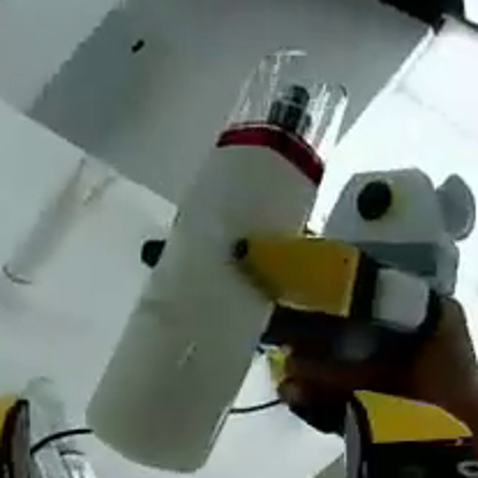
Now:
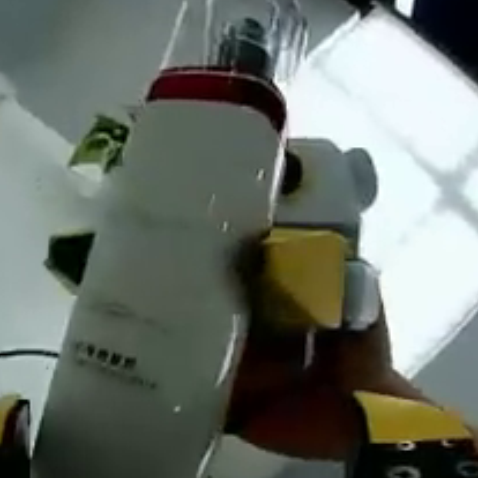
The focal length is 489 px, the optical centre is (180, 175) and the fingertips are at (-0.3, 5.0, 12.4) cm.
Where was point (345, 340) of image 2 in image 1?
[415, 352]
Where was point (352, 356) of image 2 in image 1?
[423, 367]
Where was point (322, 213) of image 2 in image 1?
[408, 234]
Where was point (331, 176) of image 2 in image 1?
[418, 200]
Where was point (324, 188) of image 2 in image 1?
[412, 211]
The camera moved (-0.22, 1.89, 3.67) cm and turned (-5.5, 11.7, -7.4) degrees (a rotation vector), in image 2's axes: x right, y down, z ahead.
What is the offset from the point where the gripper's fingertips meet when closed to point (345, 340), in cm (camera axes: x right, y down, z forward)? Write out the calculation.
Match in image 1: (415, 352)
Lens distortion: too large to triangulate
Depth by eye: about 21.9 cm
Right of the camera: about 8.0 cm
Down from the camera: about 8.0 cm
Offset = (right, down, depth) - fingertips = (8.0, 8.0, 21.9) - (-0.3, 5.0, 12.4) = (8.3, 3.0, 9.5) cm
If I closed now, would that point be between the fingertips? no
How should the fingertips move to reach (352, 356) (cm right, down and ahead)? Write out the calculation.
Match in image 1: (423, 367)
Lens distortion: too large to triangulate
Depth by eye: about 21.7 cm
Right of the camera: about 8.4 cm
Down from the camera: about 8.9 cm
Offset = (right, down, depth) - fingertips = (8.4, 8.9, 21.7) - (-0.3, 5.0, 12.4) = (8.7, 3.9, 9.3) cm
If I closed now, would that point be between the fingertips? no
